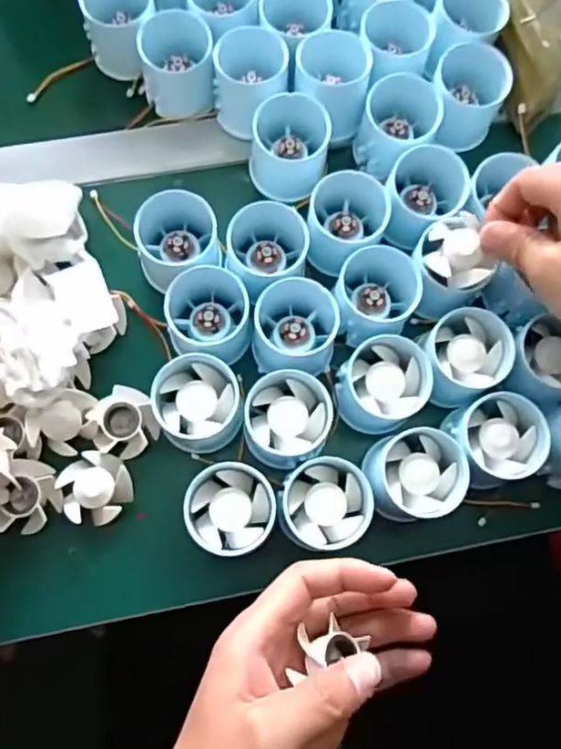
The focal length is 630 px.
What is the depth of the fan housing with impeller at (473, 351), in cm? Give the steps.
Edge pixels: (463, 307), (463, 407)
True size ≈ 6.4 cm
Size in the image = 407 - 307 = 100 px
Distance = focal length × true size / size in the image = 630 × 6.4 / 100 = 40.3 cm
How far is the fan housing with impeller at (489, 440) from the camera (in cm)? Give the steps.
Edge pixels: (466, 457), (545, 418)
True size ≈ 5.5 cm
Size in the image = √((545 - 466)² + (457 - 418)²) = 88 px
Distance = focal length × true size / size in the image = 630 × 5.5 / 88 = 39.4 cm
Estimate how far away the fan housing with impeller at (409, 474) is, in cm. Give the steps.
Edge pixels: (362, 470), (470, 470)
True size ≈ 6.6 cm
Size in the image = 470 - 362 = 108 px
Distance = focal length × true size / size in the image = 630 × 6.6 / 108 = 38.5 cm
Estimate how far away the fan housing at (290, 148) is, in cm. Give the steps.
Edge pixels: (291, 92), (291, 203)
True size ≈ 7.7 cm
Size in the image = 203 - 92 = 111 px
Distance = focal length × true size / size in the image = 630 × 7.7 / 111 = 43.7 cm
